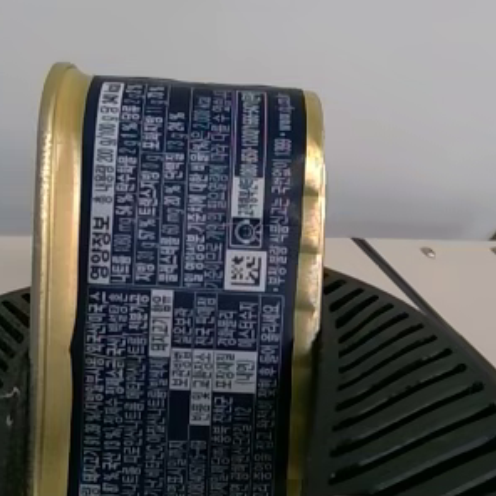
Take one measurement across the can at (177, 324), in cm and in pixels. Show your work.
Real span: about 4.6 cm
Opposite edges: (32, 319), (318, 330)
Apparent span = sqrt((318 - 32)^2 + (330 - 319)^2) = 286 px
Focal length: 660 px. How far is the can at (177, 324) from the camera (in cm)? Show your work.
Distance from the camera = focal length * real span / apparent span = 660 * 4.6 / 286 = 10.6 cm
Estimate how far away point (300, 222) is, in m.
0.105
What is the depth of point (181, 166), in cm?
10.4
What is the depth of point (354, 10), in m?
0.426
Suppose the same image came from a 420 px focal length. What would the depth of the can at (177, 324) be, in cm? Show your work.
Distance from the camera = focal length * real span / apparent span = 420 * 4.6 / 286 = 6.8 cm
